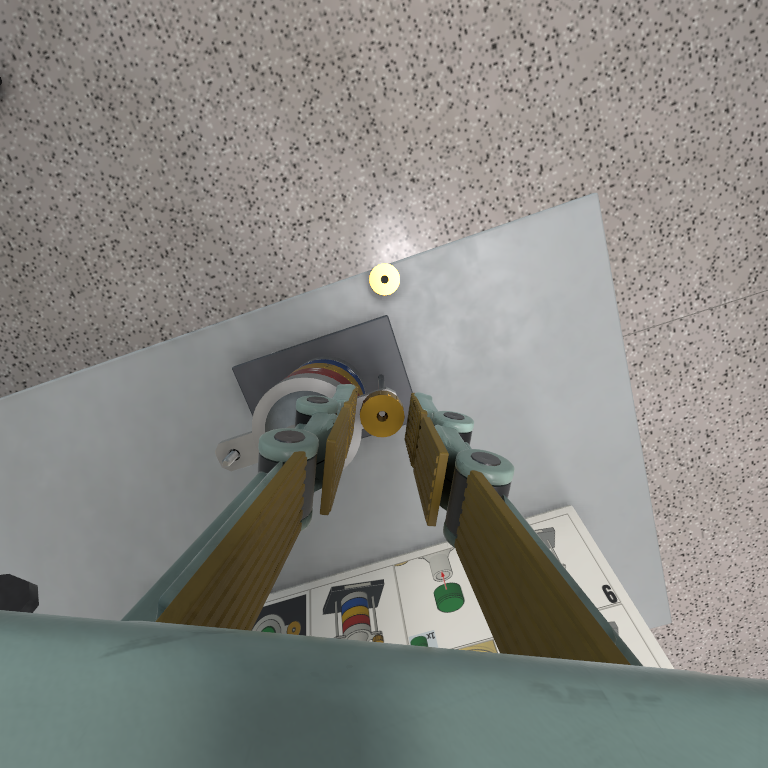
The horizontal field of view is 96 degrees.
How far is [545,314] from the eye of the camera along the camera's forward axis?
341 millimetres

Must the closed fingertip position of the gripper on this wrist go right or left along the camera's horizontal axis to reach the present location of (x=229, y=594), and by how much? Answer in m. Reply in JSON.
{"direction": "left", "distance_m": 0.030}

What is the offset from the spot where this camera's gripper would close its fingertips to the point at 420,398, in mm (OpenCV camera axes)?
(23, -15, 5)

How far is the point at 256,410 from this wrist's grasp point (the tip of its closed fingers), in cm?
9.4

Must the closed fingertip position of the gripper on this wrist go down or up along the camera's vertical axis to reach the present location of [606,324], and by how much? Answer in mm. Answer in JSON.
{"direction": "up", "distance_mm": 84}

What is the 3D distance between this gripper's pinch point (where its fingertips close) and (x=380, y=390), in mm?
33

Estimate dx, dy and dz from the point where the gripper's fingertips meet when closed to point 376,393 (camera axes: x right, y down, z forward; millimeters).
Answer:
(-4, -18, 21)

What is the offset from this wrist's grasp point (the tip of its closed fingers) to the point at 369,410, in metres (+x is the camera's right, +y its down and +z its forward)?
(-0.008, -0.007, 0.017)

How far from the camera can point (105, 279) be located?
113.5cm

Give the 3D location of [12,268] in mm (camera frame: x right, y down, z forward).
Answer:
(-1213, -377, 1123)

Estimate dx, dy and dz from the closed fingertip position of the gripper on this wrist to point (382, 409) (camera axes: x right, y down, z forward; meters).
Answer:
(0.000, -0.008, 0.017)

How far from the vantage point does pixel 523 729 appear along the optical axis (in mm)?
23

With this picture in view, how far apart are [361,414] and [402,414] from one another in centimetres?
2.6

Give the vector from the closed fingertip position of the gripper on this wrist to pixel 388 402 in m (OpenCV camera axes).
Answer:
(0.004, -0.013, 0.016)

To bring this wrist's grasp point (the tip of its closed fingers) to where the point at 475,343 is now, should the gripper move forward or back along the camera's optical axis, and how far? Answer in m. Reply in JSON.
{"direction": "forward", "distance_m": 0.148}

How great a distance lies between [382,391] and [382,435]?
2.8 centimetres

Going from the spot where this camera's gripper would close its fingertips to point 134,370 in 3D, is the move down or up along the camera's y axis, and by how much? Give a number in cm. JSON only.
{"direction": "up", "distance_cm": 3.8}

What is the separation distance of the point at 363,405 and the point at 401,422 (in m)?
0.026

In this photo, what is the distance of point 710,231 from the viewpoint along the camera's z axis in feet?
3.703

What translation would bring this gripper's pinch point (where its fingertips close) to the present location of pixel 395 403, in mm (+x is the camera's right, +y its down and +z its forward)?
(8, -12, 16)
